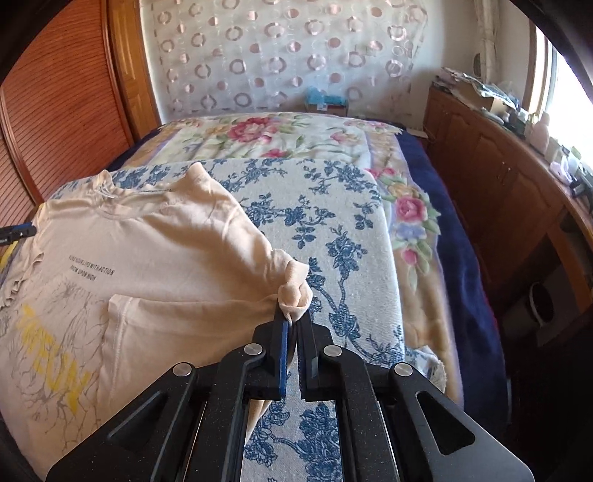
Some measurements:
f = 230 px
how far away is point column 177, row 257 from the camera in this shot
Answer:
17 cm.
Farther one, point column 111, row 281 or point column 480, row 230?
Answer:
Point column 480, row 230.
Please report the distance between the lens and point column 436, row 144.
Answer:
138 cm.
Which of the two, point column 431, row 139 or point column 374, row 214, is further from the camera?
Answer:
Point column 431, row 139.
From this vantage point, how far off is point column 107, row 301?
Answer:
14 cm.
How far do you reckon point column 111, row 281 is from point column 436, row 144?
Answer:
196 cm.
